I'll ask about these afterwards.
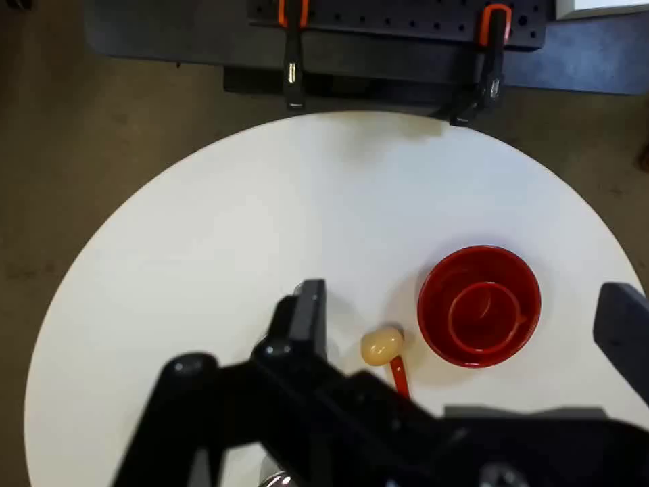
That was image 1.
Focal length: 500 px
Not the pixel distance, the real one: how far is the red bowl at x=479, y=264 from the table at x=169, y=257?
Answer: 0.402 m.
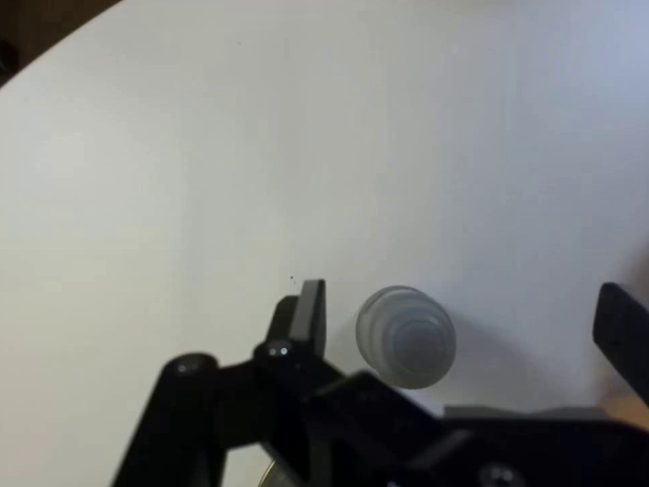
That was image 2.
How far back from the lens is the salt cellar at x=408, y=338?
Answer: 0.193 m.
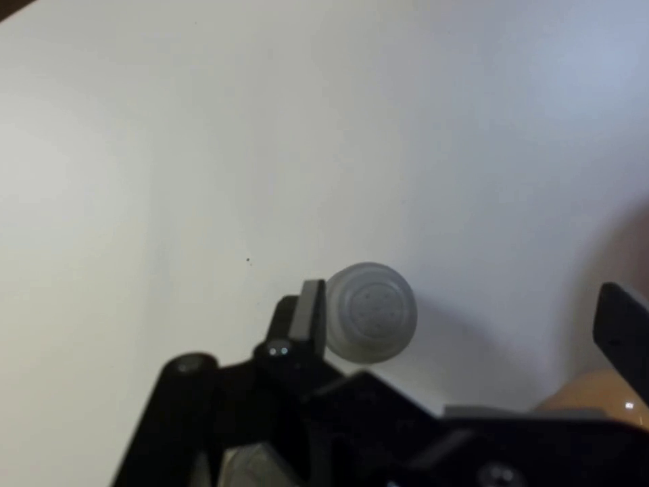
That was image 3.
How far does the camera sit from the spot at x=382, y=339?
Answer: 0.185 m.
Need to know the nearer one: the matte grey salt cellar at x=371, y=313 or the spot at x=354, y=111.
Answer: The matte grey salt cellar at x=371, y=313.
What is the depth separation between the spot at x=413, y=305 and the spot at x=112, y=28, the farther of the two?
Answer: 0.089 m.
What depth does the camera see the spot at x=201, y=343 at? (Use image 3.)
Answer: 0.252 m.
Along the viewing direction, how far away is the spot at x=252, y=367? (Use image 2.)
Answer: 0.118 m.
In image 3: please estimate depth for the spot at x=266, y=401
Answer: 0.115 m.
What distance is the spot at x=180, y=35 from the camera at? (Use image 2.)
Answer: 0.287 m.
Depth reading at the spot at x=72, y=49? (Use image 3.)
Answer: 0.280 m.
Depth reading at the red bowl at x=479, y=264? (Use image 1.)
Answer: 0.623 m.
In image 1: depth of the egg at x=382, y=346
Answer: 0.642 m.
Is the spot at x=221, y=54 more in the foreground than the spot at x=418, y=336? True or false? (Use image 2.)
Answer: False.
